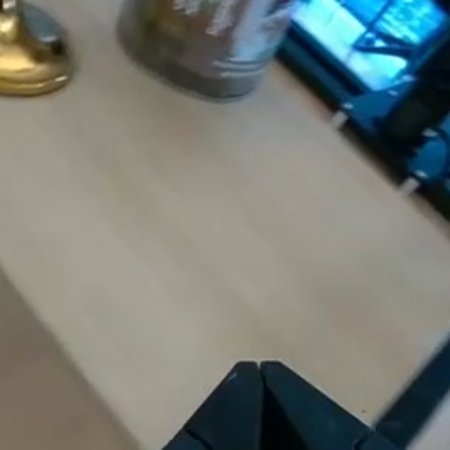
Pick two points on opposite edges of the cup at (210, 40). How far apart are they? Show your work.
True size ≈ 7.3 cm
Edge pixels: (120, 40), (279, 40)
Size in pixels = 279 - 120 = 159 px
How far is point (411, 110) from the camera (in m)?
0.571
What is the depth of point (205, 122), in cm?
25.3
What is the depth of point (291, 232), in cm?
23.1
